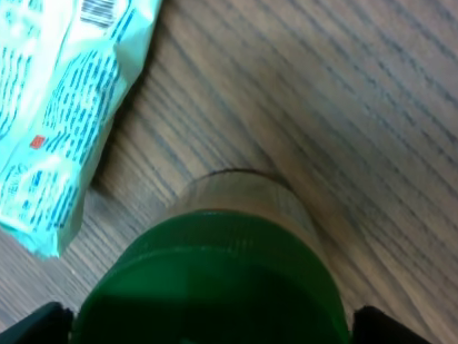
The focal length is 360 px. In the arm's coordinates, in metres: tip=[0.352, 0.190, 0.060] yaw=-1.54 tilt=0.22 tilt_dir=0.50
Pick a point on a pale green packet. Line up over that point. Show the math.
Pale green packet: pixel (47, 52)
Spot straight below the gripper: (219, 323)
Gap right in the picture ≈ -0.069 m
Gap up in the picture ≈ 0.074 m
Picture right, in the arm's axes = (cos(yaw), sin(yaw)) = (cos(-1.54), sin(-1.54)) = (0.031, -1.000)
Picture up, in the arm's axes = (-sin(yaw), cos(yaw)) = (1.000, 0.031)
Move = gap right * picture right + gap up * picture up = -0.069 * (0.031, -1.000) + 0.074 * (1.000, 0.031) = (0.072, 0.071) m
Target = tip + move = (0.352, 0.190) + (0.072, 0.071) = (0.424, 0.261) m
Length of the move = sqrt(0.072^2 + 0.071^2) = 0.101 m
Already lined up (within 0.02 m)? 0.101 >= 0.02, so no
